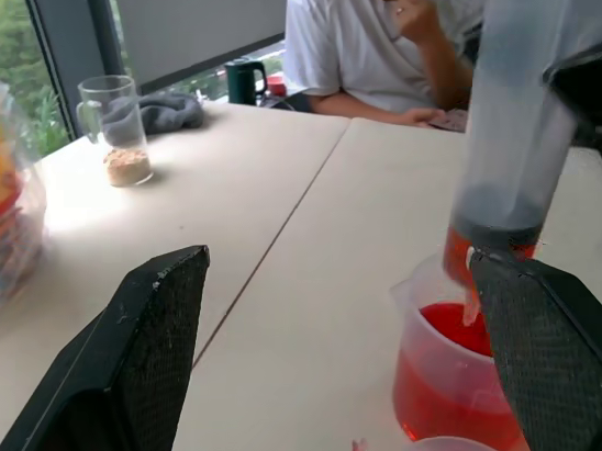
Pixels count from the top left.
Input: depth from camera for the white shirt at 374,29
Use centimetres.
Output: Looks like 92.2 cm.
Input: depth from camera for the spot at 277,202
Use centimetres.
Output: Looks like 51.3 cm.
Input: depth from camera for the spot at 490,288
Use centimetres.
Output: Looks like 9.4 cm.
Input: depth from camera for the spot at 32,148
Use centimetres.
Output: Looks like 38.4 cm.
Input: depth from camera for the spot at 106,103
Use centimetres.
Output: Looks like 50.4 cm.
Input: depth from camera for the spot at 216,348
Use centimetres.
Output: Looks like 32.9 cm.
